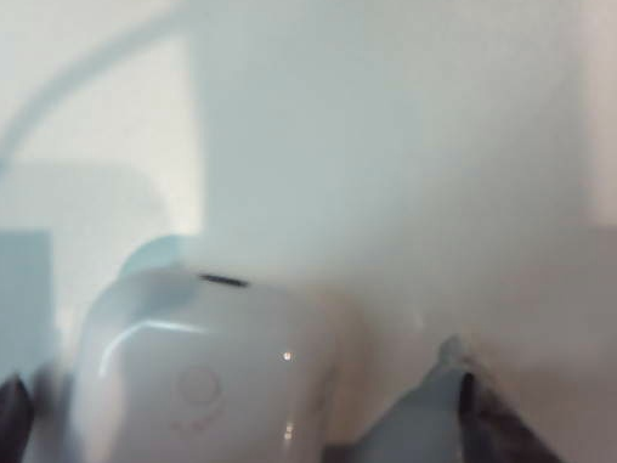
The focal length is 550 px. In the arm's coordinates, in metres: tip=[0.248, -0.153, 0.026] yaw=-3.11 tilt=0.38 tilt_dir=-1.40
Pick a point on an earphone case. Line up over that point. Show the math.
Earphone case: at (203, 373)
Where the gripper would land: (242, 399)
Error right in the image: about -0.005 m
Error up in the image: about 0.009 m
Image right, in the arm's axes = (cos(yaw), sin(yaw)) = (cos(-3.11), sin(-3.11)) = (-1.000, -0.032)
Image up, in the arm's axes = (-sin(yaw), cos(yaw)) = (0.032, -1.000)
Move = error right * image right + error up * image up = -0.005 * (-1.000, -0.032) + 0.009 * (0.032, -1.000) = (0.005, -0.009) m
Goal = tip + move = (0.248, -0.153) + (0.005, -0.009) = (0.253, -0.162) m
Length of the move = sqrt(0.005^2 + (-0.009)^2) = 0.010 m
Lined up before the move (within 0.02 m)? 0.010 < 0.02, so yes
